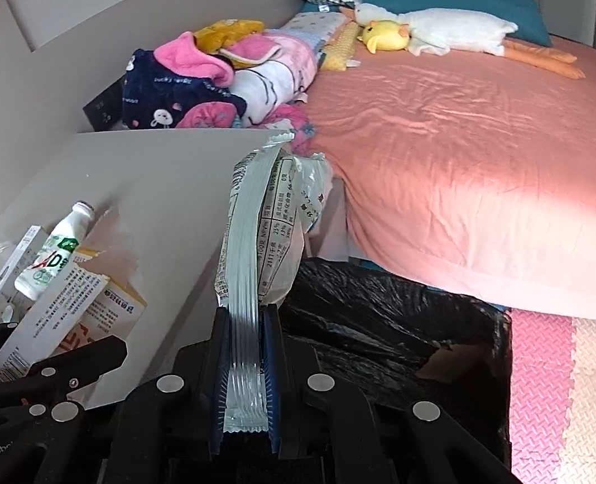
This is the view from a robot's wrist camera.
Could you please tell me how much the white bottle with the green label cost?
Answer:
Sorry, the photo can't show its price.
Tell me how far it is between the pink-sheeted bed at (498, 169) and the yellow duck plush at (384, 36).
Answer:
approximately 80.5 centimetres
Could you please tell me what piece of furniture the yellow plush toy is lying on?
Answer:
It is on the bed.
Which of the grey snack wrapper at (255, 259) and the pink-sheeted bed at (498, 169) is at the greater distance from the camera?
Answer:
the pink-sheeted bed
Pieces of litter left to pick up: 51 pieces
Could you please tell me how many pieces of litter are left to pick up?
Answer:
51 pieces.
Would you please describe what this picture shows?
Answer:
A robot gripper holds a crumpled wrapper near a bin lined with a black bag, with a grey surface holding a bottle and packaging on the left and a bed with plush toys and folded blankets or clothes behind.
